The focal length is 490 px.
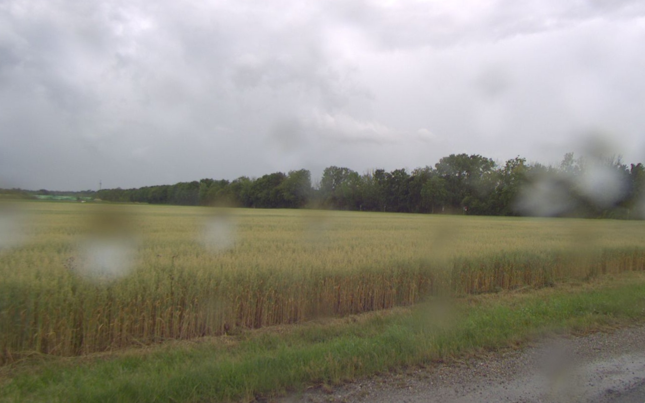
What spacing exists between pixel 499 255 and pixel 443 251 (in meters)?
1.51

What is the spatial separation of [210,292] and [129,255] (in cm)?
254

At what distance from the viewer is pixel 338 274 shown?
8997 millimetres

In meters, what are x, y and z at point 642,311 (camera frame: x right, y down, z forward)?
(4.92, 1.63, 7.37)

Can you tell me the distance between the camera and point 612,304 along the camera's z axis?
25.2 ft

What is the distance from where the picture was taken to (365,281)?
30.8 feet

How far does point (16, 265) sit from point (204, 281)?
2624mm

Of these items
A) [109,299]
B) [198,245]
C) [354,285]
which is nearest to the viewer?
[109,299]

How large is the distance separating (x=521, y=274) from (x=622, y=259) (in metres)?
6.59

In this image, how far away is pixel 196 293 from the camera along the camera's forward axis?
7050mm

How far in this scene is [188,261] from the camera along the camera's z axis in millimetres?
7950

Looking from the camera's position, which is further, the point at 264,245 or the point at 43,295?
the point at 264,245

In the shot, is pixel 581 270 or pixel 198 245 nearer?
pixel 198 245

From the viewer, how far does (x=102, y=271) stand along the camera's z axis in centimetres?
707

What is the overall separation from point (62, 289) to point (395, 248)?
7304mm

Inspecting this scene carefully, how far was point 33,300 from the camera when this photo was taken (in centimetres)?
584

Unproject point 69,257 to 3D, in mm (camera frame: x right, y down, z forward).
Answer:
(-4036, 874, 8009)

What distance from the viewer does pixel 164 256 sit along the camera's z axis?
853 cm

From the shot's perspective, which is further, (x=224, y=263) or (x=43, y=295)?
(x=224, y=263)

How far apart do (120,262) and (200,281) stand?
1579 millimetres

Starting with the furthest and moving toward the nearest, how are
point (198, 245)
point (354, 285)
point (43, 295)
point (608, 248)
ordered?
1. point (608, 248)
2. point (198, 245)
3. point (354, 285)
4. point (43, 295)

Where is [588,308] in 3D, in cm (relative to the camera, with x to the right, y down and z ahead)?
(424, 164, 768)

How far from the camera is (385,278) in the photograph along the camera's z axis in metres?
9.40
